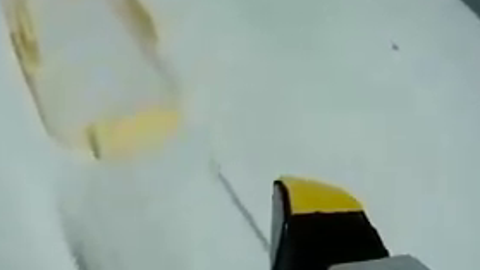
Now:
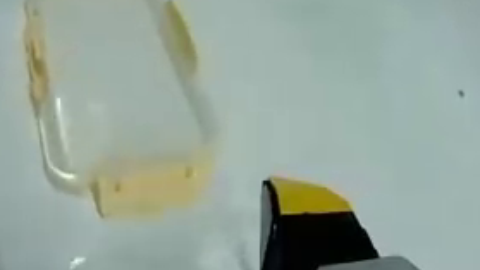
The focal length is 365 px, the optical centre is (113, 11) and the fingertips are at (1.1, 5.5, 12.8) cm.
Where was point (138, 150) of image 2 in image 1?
[120, 114]
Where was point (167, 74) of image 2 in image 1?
[137, 54]
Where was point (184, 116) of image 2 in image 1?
[156, 85]
